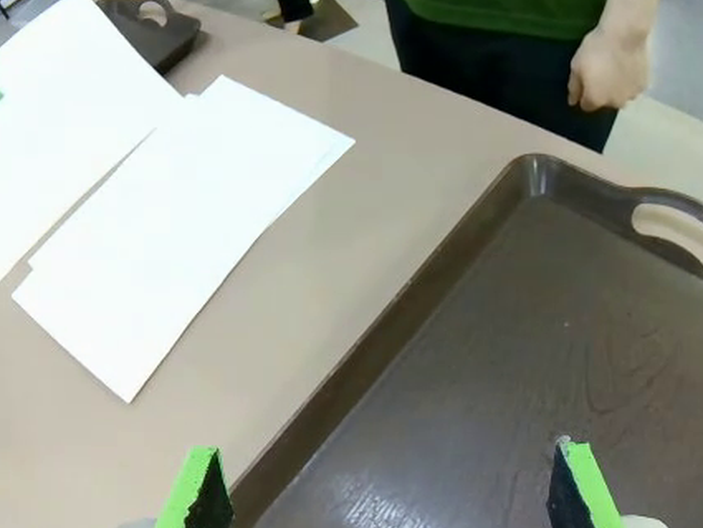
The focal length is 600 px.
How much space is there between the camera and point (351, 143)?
21.41 inches

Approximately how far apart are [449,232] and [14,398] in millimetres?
415

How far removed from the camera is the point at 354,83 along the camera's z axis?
1.942 feet

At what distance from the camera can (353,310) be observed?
44.8 cm

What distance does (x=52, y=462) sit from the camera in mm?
435

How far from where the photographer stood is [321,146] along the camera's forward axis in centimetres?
55.1

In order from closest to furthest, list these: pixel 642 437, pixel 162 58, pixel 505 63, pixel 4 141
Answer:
pixel 642 437, pixel 4 141, pixel 162 58, pixel 505 63

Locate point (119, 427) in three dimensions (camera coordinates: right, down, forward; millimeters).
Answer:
(-185, 128, 439)

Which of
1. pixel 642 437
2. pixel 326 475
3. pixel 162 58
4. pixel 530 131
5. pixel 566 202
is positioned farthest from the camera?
pixel 162 58

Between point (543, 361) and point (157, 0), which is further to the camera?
point (157, 0)

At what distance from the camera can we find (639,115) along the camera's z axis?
1.655m

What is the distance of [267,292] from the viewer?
47.6 centimetres

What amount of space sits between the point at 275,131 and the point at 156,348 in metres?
0.242

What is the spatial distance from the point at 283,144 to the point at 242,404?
257mm

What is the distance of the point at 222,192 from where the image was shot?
549 mm

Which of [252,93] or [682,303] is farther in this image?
[252,93]

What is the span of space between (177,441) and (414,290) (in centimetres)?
20.8

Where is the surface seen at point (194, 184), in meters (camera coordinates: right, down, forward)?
(-0.153, -0.077, 0.565)

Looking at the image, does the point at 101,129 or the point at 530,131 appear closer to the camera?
the point at 530,131

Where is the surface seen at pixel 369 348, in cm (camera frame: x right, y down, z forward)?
(1.2, 5.7, 40.1)

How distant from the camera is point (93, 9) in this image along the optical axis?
0.609 meters

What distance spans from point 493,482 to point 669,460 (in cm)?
11.5

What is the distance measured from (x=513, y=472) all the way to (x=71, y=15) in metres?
0.647
